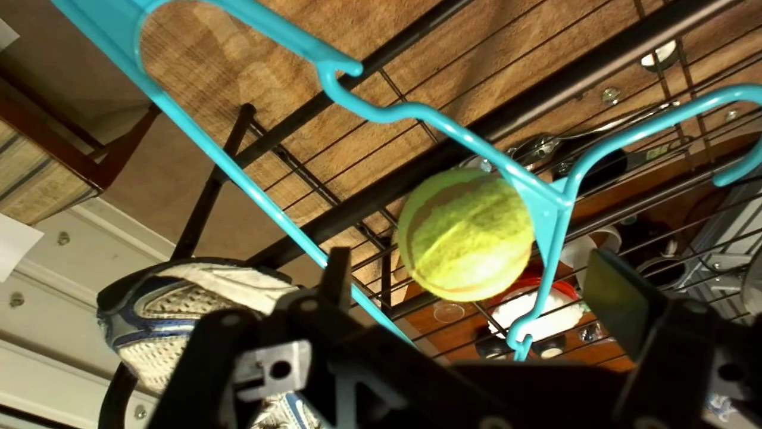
Seen from the camera, the yellow-green ball lies at a depth of 18.7 centimeters.
To fit around the yellow-green ball, the fingers should spread 6.1 centimeters.
